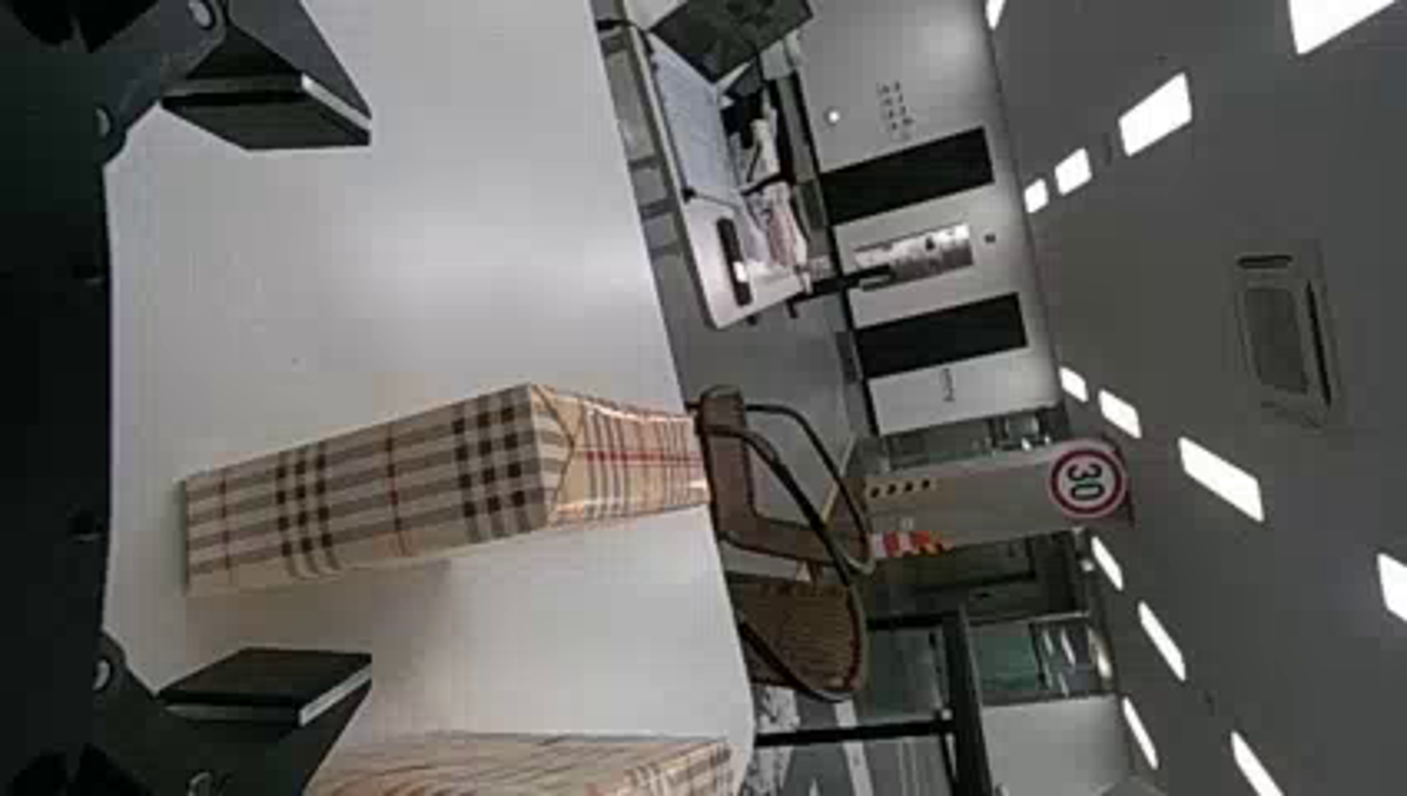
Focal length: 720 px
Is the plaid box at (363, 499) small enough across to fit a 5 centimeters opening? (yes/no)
yes

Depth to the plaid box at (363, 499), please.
15.9 centimeters

